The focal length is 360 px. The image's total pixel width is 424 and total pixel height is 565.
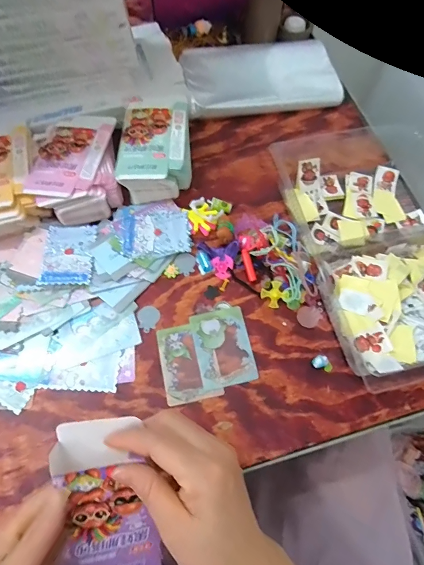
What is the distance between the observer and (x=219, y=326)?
425 mm

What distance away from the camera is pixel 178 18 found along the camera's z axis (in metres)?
0.64

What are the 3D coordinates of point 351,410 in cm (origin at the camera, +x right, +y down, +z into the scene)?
(15.3, 14.0, 39.5)

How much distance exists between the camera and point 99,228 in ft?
1.56

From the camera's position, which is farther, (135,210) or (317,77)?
(317,77)

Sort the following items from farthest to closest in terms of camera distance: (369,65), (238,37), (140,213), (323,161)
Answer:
(369,65) → (238,37) → (323,161) → (140,213)

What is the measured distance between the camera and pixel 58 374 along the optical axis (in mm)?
402

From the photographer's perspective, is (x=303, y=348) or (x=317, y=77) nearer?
(x=303, y=348)

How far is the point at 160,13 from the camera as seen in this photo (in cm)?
62.6

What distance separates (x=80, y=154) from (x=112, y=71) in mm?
139

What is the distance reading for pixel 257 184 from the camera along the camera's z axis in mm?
518

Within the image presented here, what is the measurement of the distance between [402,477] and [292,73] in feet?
2.24

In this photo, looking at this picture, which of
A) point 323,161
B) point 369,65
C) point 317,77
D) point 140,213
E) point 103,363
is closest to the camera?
point 103,363

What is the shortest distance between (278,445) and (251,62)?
60.0 centimetres

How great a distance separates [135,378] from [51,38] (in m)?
0.43

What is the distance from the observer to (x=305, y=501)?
1.424 ft

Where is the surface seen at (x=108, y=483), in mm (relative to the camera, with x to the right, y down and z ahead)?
(-77, 149, 265)

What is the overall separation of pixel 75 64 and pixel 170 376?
43.0cm

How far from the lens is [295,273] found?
0.43 m

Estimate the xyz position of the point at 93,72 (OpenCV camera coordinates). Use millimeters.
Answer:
(-166, -293, 502)

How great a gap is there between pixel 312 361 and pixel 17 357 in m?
0.33

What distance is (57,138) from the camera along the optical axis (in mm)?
488
